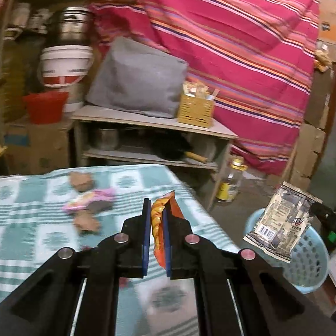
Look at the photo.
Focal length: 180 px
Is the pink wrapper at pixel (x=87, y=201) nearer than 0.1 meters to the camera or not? no
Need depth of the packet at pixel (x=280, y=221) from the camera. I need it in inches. 10.2
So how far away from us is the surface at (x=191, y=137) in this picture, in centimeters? 99.4
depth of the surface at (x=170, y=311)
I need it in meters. 0.192
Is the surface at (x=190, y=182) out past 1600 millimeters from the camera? no
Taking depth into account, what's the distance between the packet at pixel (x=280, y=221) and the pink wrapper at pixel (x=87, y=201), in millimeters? 352
